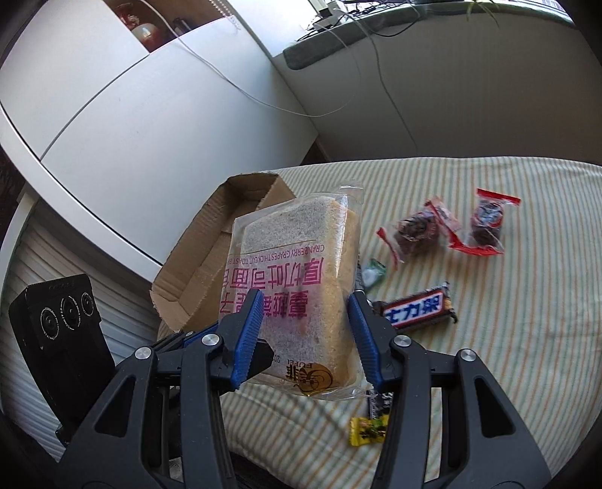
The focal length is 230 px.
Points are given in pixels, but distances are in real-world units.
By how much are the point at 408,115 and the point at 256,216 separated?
1.882ft

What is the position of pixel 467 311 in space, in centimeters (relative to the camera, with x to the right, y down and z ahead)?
(14.0, 6.2, 15.2)

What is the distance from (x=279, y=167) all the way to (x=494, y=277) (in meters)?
0.57

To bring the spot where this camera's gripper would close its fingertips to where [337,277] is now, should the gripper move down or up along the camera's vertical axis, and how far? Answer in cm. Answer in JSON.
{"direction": "up", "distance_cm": 1.8}

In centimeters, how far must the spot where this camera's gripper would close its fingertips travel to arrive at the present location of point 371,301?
10.6

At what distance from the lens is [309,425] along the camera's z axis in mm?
158

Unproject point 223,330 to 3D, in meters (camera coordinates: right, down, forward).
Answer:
(-0.030, 0.036, 0.081)

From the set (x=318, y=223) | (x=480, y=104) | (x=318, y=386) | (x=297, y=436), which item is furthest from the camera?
(x=480, y=104)

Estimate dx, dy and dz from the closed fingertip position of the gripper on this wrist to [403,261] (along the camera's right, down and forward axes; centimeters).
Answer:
(8.9, -1.5, 6.5)

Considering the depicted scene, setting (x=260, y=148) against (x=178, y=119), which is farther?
(x=260, y=148)

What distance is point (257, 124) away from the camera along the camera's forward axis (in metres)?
0.54

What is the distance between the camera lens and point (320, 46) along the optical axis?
0.45 m

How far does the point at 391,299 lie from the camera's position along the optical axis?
198 mm

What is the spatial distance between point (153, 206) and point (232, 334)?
0.40 m

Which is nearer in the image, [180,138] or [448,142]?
[180,138]

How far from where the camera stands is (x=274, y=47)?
0.53 metres

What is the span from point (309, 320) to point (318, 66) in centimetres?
64.8

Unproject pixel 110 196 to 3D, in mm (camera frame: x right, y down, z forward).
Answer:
(-335, -72, 296)

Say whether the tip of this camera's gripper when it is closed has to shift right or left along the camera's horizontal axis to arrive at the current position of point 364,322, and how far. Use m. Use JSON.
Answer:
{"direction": "right", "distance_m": 0.024}

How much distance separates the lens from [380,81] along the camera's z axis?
1.537 ft

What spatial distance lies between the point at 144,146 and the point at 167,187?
0.317 feet

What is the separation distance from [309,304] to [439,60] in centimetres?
58.4

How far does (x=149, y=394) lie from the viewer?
46 millimetres

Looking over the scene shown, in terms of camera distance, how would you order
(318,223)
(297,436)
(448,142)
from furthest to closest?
1. (448,142)
2. (297,436)
3. (318,223)

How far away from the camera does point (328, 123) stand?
670 mm

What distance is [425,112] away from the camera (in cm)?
47.8

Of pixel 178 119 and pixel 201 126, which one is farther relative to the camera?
pixel 201 126
